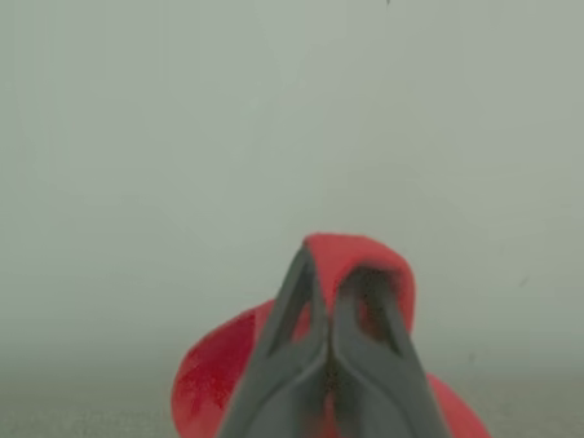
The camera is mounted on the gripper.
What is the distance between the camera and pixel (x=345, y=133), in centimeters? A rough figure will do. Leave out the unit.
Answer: 49
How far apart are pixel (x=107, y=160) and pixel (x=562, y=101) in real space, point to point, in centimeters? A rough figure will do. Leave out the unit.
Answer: 36
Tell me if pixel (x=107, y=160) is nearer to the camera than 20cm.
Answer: No.
